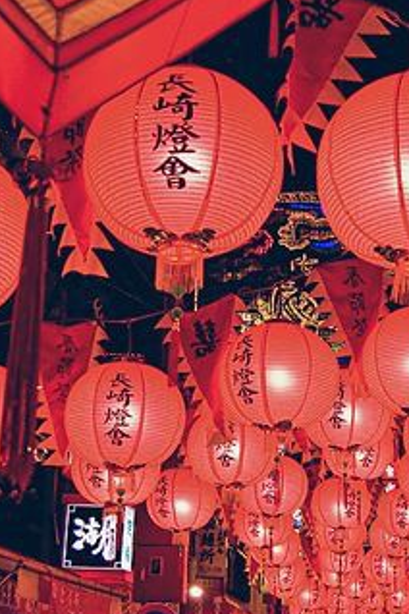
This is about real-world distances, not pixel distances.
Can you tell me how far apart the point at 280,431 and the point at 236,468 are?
1.84 metres

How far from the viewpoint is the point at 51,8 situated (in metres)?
4.57

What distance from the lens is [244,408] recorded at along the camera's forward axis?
9558 millimetres

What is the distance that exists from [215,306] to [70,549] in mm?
7684

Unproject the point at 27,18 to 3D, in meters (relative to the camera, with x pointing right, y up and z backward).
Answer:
(-0.74, 1.21, -4.55)

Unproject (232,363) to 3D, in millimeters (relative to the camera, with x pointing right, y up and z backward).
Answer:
(263, -528, -9700)

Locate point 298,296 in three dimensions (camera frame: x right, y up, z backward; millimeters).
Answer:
(1683, 186, -18745)

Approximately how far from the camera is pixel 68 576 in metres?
15.8

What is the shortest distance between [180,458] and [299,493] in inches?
193

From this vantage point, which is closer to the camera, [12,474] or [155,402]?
[12,474]

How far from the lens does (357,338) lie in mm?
10258

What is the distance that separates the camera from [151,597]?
22.4m

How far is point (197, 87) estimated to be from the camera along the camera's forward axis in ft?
20.4

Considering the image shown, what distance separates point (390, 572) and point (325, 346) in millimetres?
19613

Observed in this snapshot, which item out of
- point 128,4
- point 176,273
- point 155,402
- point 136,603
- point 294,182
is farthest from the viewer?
point 136,603

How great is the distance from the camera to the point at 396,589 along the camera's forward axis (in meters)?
30.3

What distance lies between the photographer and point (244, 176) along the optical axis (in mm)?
6174

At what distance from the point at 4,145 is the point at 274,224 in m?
5.91

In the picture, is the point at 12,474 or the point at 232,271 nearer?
the point at 12,474

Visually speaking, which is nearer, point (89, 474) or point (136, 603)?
point (89, 474)

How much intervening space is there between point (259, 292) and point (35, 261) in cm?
1402

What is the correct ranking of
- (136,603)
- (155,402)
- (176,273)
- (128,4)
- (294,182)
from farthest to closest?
(136,603) > (294,182) > (155,402) > (176,273) > (128,4)

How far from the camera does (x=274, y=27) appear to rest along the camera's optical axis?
604cm
